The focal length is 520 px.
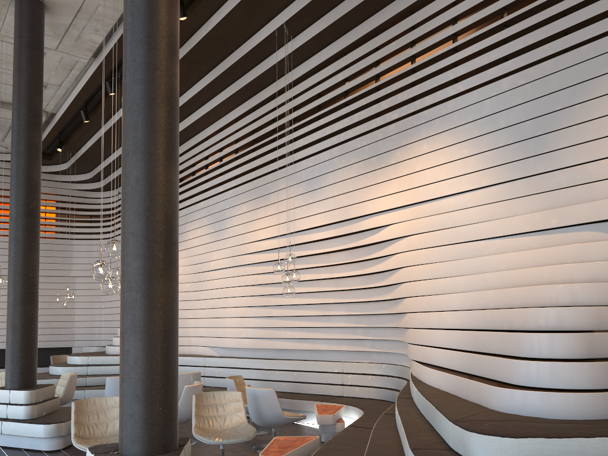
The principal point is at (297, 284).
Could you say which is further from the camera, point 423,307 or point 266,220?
point 266,220

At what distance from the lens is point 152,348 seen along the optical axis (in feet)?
10.9

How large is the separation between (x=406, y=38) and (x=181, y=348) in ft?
22.7

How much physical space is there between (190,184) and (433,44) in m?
6.12

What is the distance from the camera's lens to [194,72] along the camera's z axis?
8865mm

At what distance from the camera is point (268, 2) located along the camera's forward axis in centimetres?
695

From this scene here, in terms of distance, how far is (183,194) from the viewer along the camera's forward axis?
11.0m

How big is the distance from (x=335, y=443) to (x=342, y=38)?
209 inches

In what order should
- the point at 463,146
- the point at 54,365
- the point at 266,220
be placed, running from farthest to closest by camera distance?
the point at 54,365
the point at 266,220
the point at 463,146

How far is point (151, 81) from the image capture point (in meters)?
3.43

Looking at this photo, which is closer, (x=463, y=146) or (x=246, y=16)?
(x=463, y=146)

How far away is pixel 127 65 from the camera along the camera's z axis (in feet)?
11.4

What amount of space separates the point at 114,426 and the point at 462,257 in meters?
4.07

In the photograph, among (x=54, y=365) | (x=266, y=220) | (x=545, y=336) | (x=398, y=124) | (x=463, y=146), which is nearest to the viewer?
(x=545, y=336)

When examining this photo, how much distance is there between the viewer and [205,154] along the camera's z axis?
10.5 meters

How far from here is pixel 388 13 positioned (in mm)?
6427

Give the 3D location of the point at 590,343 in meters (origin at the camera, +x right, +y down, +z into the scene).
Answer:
(1.95, 0.39, 3.49)

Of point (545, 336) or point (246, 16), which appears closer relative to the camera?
point (545, 336)

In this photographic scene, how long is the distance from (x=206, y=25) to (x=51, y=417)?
588 cm

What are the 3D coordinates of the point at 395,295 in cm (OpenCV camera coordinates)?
(121, 13, 653)

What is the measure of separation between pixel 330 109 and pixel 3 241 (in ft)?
35.9

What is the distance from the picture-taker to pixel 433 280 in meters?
5.70

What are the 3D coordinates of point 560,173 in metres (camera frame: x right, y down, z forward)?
(2.38, -1.00, 4.73)
